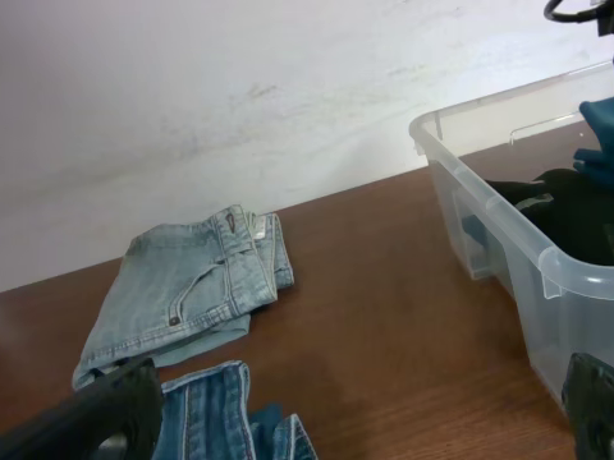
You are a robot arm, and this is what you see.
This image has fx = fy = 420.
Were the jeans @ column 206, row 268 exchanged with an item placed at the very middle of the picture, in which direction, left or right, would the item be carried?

Left.

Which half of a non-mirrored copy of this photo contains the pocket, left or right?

Left.

